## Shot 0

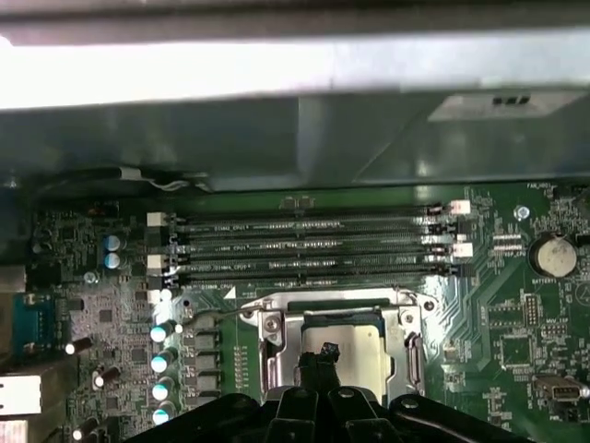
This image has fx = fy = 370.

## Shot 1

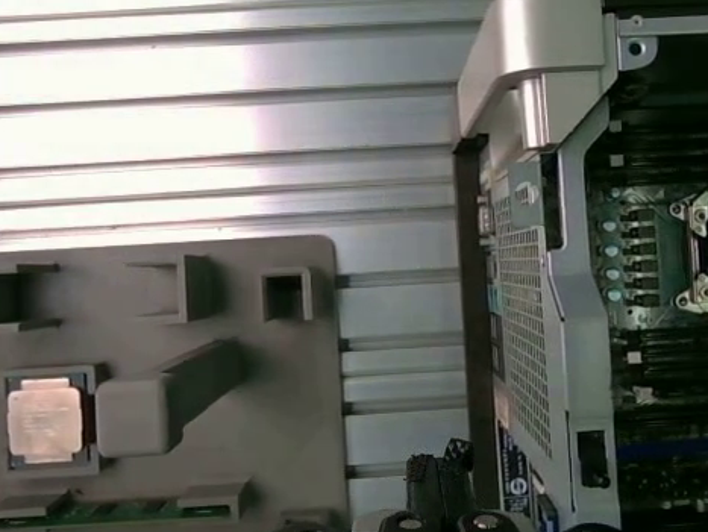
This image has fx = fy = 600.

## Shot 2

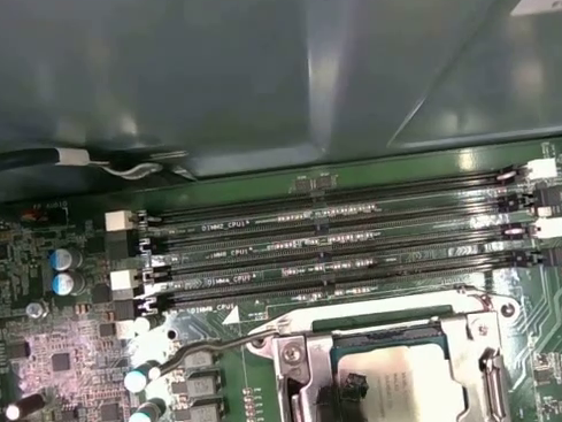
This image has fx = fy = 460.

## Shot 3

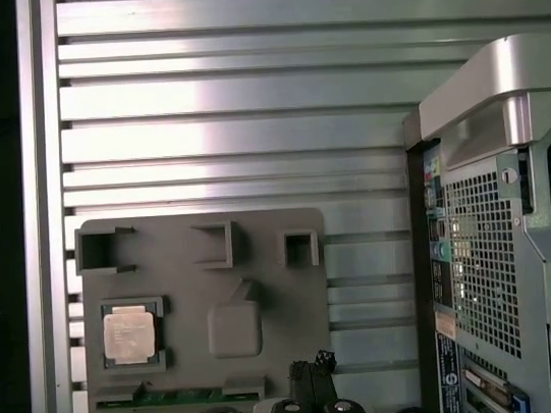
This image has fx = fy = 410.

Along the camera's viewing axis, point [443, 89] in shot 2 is 10.9 cm out.
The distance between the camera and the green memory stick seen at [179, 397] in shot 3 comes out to 34.1 cm.
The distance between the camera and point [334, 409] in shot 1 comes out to 37.6 cm.
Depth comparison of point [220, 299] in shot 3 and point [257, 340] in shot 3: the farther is point [220, 299] in shot 3.
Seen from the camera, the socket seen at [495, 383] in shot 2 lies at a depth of 15.8 cm.
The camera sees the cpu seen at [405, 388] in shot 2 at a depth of 15.9 cm.
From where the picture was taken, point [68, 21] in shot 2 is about 7.0 cm away.
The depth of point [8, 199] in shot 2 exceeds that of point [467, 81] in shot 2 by 7.1 cm.
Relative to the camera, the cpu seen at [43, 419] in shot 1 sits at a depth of 36.9 cm.
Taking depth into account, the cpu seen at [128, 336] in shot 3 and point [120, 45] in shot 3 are 26.5 cm apart.
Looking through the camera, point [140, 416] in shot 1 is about 23.9 cm away.
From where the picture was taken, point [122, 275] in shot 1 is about 38.3 cm away.
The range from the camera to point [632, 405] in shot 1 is 34.9 cm.
